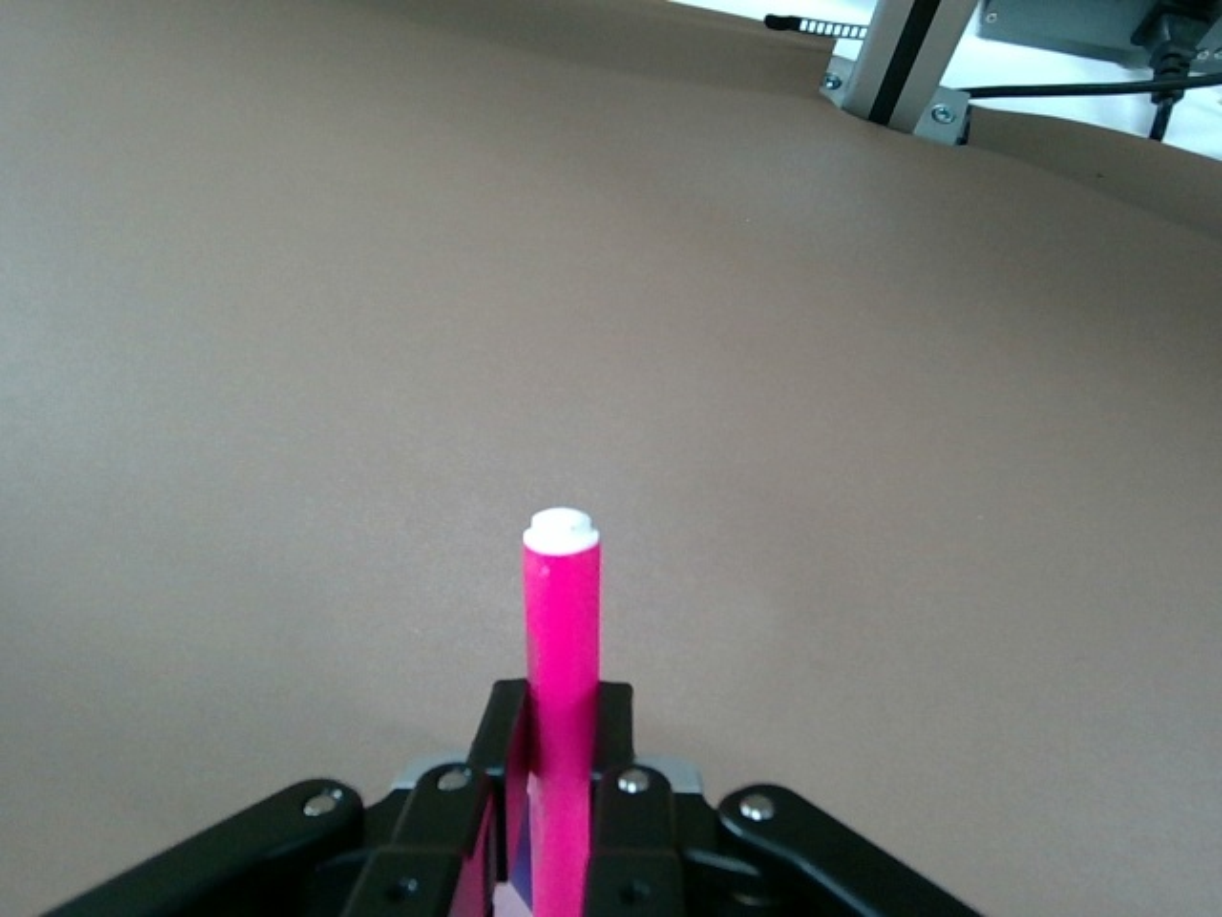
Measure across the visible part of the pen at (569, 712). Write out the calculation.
Physical size ≈ 1.2 cm
Endpoints: (531, 712), (594, 712)
Size in pixels = 594 − 531 = 63 px
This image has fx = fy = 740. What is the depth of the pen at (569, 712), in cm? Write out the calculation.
Depth = focal length × physical size ÷ size in pixels = 740 × 1.2 ÷ 63 = 14.1 cm
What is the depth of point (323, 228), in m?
0.368
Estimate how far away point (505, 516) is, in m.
0.312
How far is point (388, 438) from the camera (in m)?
0.326
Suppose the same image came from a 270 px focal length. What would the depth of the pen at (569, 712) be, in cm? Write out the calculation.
Depth = focal length × physical size ÷ size in pixels = 270 × 1.2 ÷ 63 = 5.1 cm
